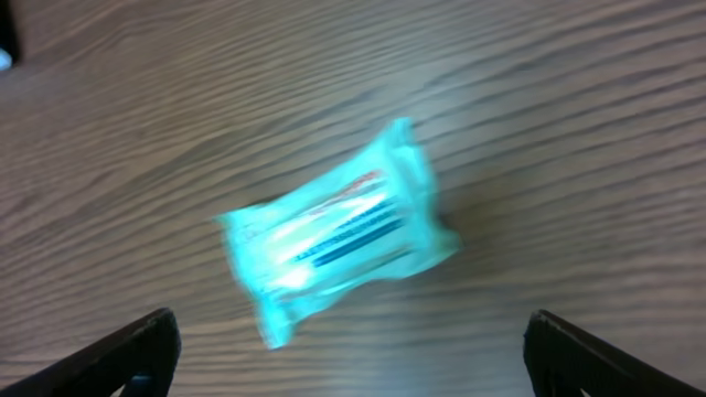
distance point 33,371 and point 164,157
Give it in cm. Approx. 21.4 centimeters
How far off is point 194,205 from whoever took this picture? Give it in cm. Approx. 23.6 centimeters
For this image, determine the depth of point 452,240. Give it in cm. Approx. 20.2 centimeters
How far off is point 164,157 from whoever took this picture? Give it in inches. Approx. 9.4 inches
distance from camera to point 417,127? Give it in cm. Approx. 20.1 centimeters
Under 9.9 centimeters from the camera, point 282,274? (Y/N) N
